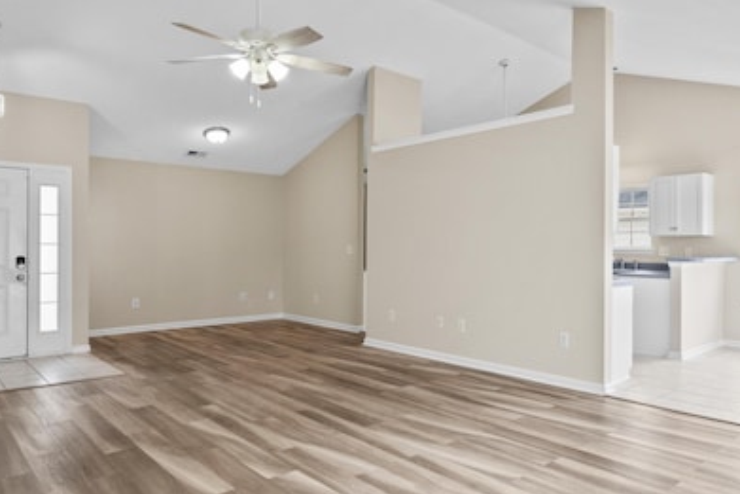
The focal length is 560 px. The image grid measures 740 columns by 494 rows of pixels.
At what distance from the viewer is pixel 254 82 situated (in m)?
3.96

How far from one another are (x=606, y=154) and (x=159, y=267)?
21.3ft

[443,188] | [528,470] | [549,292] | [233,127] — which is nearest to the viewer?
[528,470]

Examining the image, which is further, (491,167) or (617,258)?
(617,258)

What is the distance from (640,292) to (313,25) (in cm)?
453

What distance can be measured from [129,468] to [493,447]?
2.08 metres

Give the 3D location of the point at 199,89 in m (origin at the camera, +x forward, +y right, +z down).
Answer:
(6.58, -1.90, -1.79)

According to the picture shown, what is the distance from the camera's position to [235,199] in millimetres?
9125

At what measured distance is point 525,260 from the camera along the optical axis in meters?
5.08

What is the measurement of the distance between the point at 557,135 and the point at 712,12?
1572 mm

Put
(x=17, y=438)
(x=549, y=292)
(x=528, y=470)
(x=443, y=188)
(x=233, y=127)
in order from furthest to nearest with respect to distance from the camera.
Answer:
1. (x=233, y=127)
2. (x=443, y=188)
3. (x=549, y=292)
4. (x=17, y=438)
5. (x=528, y=470)

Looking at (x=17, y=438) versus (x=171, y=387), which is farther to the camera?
(x=171, y=387)

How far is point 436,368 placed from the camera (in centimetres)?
555

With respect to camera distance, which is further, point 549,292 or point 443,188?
point 443,188

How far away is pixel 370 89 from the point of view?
6769 mm

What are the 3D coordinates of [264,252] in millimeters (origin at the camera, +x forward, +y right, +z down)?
(9427, -1699, 94)

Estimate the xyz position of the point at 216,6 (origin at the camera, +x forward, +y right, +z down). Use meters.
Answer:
(5.15, -1.34, -2.15)

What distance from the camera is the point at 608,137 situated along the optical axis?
4.49 meters

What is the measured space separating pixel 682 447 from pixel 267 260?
23.9ft

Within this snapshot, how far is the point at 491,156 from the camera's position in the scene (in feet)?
17.7

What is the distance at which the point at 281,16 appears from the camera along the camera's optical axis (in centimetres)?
542

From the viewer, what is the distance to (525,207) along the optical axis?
16.7 ft

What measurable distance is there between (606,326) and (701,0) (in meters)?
2.50
